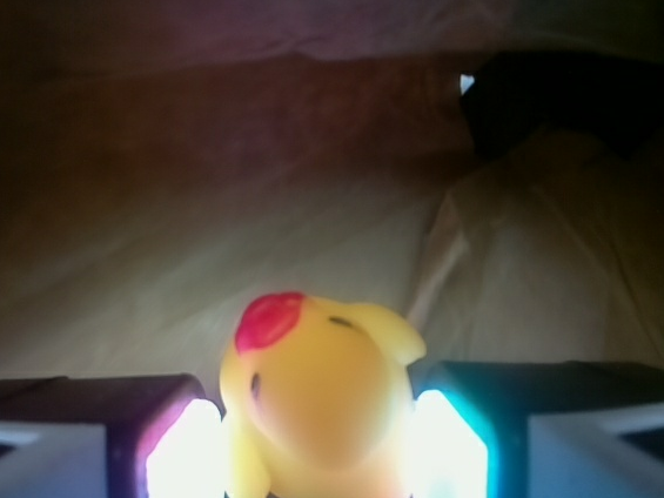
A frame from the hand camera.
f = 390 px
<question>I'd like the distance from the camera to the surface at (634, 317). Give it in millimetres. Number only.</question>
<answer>83</answer>
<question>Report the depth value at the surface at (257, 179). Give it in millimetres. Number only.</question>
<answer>87</answer>
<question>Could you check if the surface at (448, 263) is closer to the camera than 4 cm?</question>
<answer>no</answer>
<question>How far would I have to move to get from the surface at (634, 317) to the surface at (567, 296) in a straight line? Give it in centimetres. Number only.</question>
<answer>1.5</answer>
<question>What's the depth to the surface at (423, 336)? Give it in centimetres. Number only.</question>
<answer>8.2</answer>
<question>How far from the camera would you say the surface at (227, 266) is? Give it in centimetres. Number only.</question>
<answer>8.7</answer>
